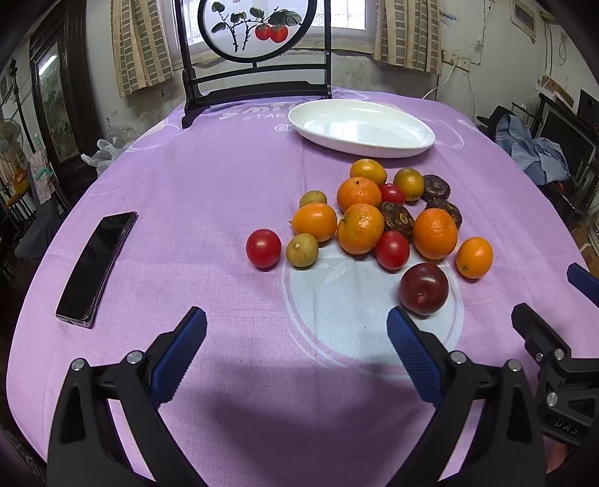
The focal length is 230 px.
what's the real distance the spot at 253,404 to the spot at 291,395
A) 26 millimeters
B) 52 millimeters
-> A) 26 millimeters
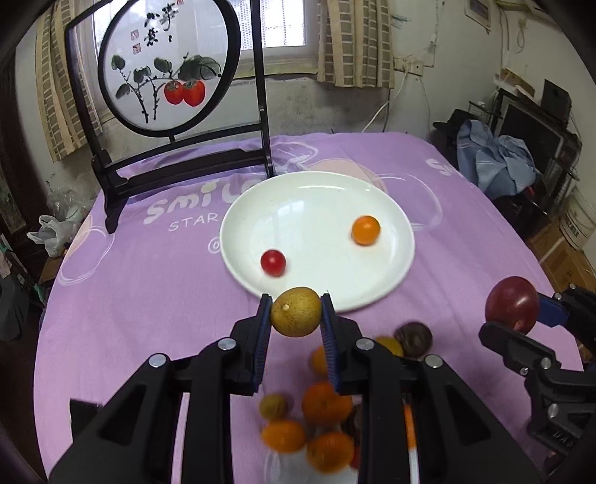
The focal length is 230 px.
what's the real distance the spot at 380,366 to the spot at 436,109
A) 1432 millimeters
B) 3102 millimeters
C) 2108 millimeters
D) 973 millimeters
-> A) 1432 millimeters
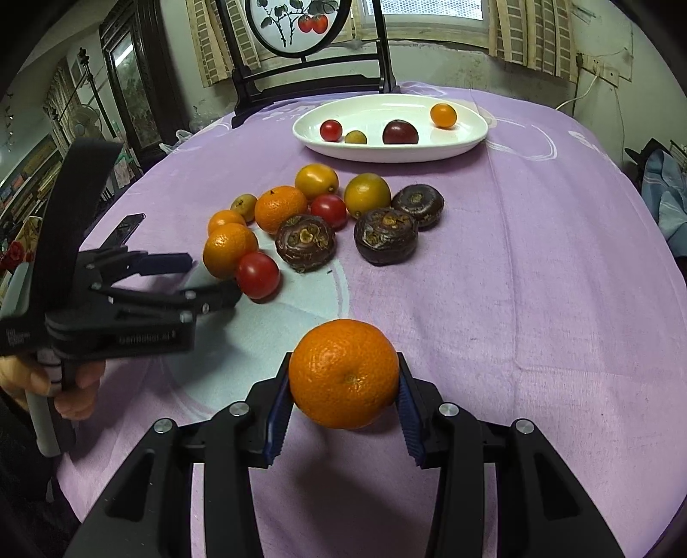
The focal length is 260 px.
what's the real distance the spot at 523,98 to the spot at 305,250
A) 253 millimeters
B) 118 millimeters
C) 1153 millimeters
D) 540 millimeters
-> C) 1153 millimeters
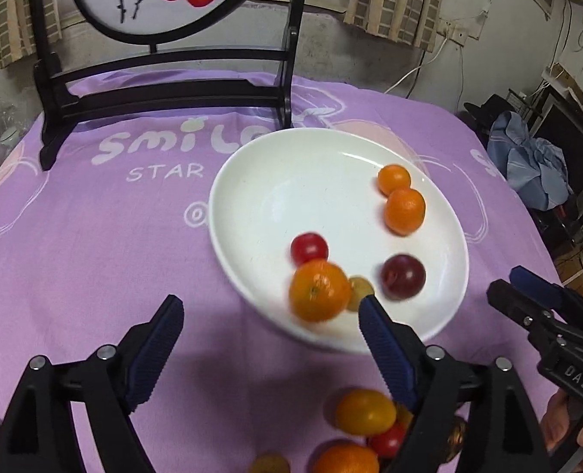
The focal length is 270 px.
what's the real distance the spot at 133,399 to the spot at 247,422
A) 120 millimeters
B) 201 millimeters
-> A) 120 millimeters
